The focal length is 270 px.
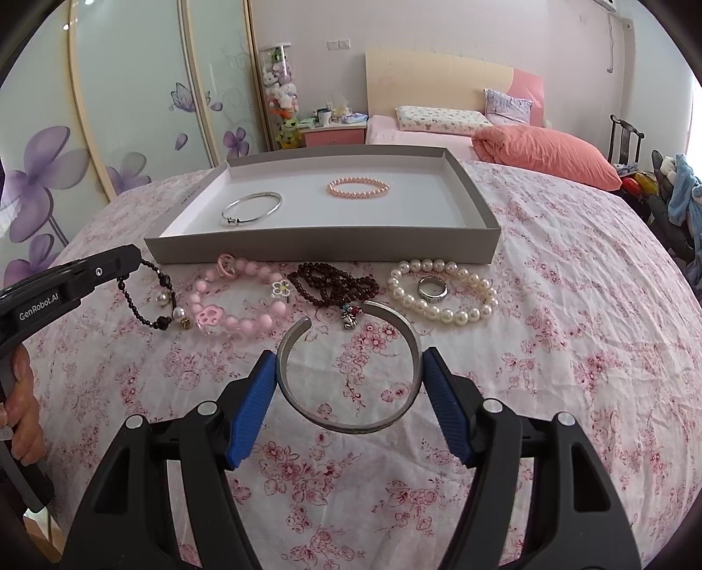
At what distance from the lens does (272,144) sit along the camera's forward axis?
208.4 cm

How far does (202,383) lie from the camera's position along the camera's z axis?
0.14 m

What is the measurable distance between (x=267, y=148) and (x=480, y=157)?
1758 millimetres

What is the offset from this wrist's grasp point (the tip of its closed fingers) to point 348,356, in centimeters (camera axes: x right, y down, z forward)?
(-0.2, 0.6, 2.8)

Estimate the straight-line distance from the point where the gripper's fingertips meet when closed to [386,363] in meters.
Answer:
0.03

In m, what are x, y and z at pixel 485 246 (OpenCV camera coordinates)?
(0.103, -0.029, 0.188)

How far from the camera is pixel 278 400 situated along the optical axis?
138mm

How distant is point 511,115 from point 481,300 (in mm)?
2165

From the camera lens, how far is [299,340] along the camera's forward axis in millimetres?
166

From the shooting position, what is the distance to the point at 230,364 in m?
0.16

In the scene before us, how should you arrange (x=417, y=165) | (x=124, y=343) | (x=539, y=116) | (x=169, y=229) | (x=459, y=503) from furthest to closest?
(x=539, y=116)
(x=417, y=165)
(x=169, y=229)
(x=124, y=343)
(x=459, y=503)

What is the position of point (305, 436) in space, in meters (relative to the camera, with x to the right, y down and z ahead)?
(-0.023, 0.079, 0.124)

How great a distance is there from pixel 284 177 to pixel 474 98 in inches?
81.74

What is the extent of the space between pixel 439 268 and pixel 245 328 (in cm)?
14.5

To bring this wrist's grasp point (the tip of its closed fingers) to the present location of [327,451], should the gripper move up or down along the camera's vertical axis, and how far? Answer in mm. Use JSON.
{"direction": "down", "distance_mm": 47}

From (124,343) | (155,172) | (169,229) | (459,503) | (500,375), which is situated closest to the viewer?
(459,503)

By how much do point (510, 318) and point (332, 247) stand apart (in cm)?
14.0

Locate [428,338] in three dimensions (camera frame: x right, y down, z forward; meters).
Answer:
(0.048, 0.033, 0.161)

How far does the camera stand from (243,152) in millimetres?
1717

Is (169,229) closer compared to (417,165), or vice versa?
(169,229)

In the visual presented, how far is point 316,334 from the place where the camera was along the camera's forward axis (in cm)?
16.9

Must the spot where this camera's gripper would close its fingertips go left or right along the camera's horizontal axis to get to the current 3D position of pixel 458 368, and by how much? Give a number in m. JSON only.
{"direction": "right", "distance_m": 0.062}

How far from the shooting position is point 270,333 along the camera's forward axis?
0.17 meters

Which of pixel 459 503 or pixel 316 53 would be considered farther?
pixel 316 53

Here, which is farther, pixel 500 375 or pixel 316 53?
pixel 316 53

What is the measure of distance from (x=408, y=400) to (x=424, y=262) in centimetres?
11.8

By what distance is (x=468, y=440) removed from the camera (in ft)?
0.21
